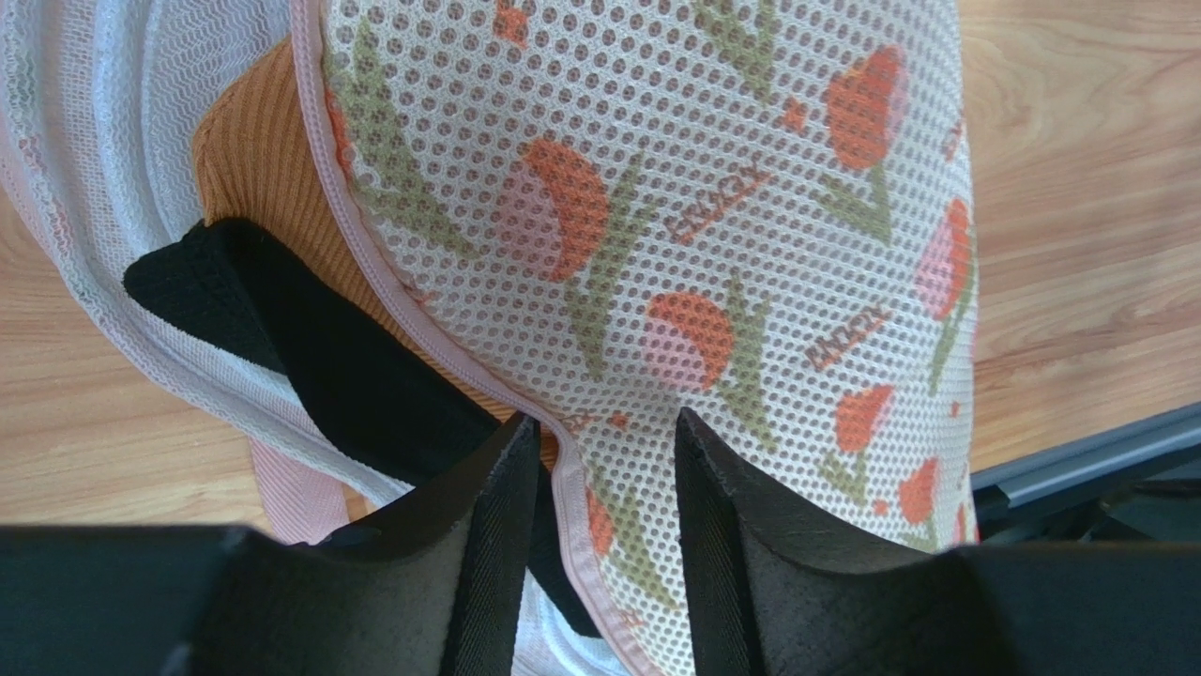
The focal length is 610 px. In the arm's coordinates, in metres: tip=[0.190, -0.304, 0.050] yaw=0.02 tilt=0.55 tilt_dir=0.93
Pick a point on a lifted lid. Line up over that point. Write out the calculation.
Lifted lid: pixel (705, 211)
Spot straight below the gripper: (605, 421)
Gap right in the image ≈ 0.019 m
Gap up in the image ≈ 0.053 m
Image right, in the arm's axes = (cos(yaw), sin(yaw)) = (cos(0.02), sin(0.02)) = (1.000, 0.020)
Image up, in the arm's axes = (-sin(yaw), cos(yaw)) = (-0.020, 1.000)
Move = gap right * image right + gap up * image up = 0.019 * (1.000, 0.020) + 0.053 * (-0.020, 1.000) = (0.018, 0.053) m
Goal = tip + move = (0.190, -0.304) + (0.018, 0.053) = (0.208, -0.251) m
Length of the move = sqrt(0.018^2 + 0.053^2) = 0.056 m
Lined up before the move (within 0.02 m)? 0.056 >= 0.02, so no
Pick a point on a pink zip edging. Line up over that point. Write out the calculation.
Pink zip edging: pixel (581, 486)
Spot straight below the gripper: (605, 421)
Gap right in the image ≈ -0.008 m
Gap up in the image ≈ -0.013 m
Image right, in the arm's axes = (cos(yaw), sin(yaw)) = (cos(0.02), sin(0.02)) = (1.000, 0.020)
Image up, in the arm's axes = (-sin(yaw), cos(yaw)) = (-0.020, 1.000)
Move = gap right * image right + gap up * image up = -0.008 * (1.000, 0.020) + (-0.013) * (-0.020, 1.000) = (-0.008, -0.013) m
Goal = tip + move = (0.190, -0.304) + (-0.008, -0.013) = (0.182, -0.317) m
Length of the move = sqrt((-0.008)^2 + (-0.013)^2) = 0.015 m
Lined up before the move (within 0.02 m)? 0.015 < 0.02, so yes
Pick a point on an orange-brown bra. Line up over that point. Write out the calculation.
Orange-brown bra: pixel (258, 158)
Spot straight below the gripper: (605, 421)
Gap right in the image ≈ -0.064 m
Gap up in the image ≈ 0.065 m
Image right, in the arm's axes = (cos(yaw), sin(yaw)) = (cos(0.02), sin(0.02)) = (1.000, 0.020)
Image up, in the arm's axes = (-sin(yaw), cos(yaw)) = (-0.020, 1.000)
Move = gap right * image right + gap up * image up = -0.064 * (1.000, 0.020) + 0.065 * (-0.020, 1.000) = (-0.065, 0.064) m
Goal = tip + move = (0.190, -0.304) + (-0.065, 0.064) = (0.125, -0.240) m
Length of the move = sqrt((-0.065)^2 + 0.064^2) = 0.091 m
Lined up before the move (within 0.02 m)? 0.091 >= 0.02, so no
